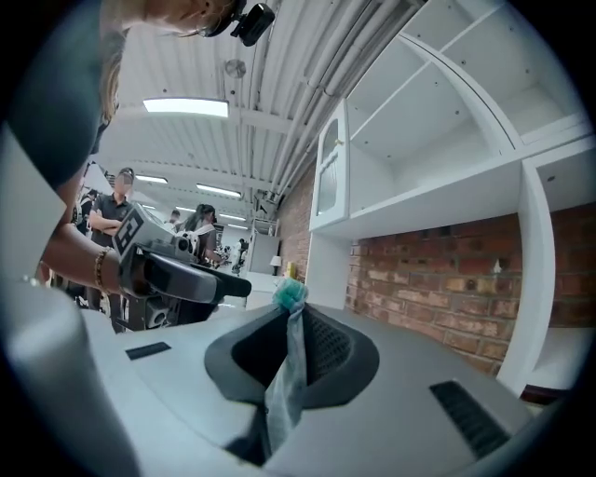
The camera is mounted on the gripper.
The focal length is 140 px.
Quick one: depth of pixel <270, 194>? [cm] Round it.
Around 337 centimetres
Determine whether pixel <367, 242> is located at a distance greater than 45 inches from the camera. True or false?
False
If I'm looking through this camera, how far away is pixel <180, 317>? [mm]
Around 140 millimetres
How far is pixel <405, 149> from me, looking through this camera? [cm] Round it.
Around 42 centimetres
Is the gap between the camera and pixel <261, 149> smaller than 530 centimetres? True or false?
True
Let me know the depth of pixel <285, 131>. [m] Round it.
Around 1.66 metres
